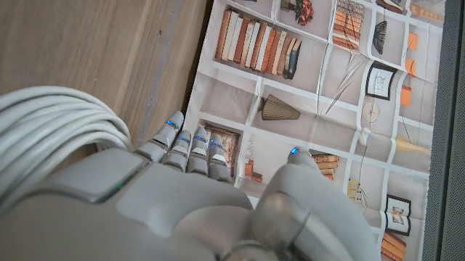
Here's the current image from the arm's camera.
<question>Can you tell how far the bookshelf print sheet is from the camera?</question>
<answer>roughly 54.2cm</answer>
